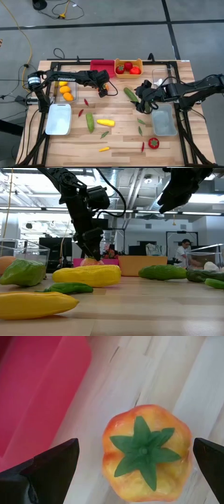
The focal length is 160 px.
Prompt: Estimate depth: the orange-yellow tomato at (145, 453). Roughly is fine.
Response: It's roughly 11 cm from the lens.

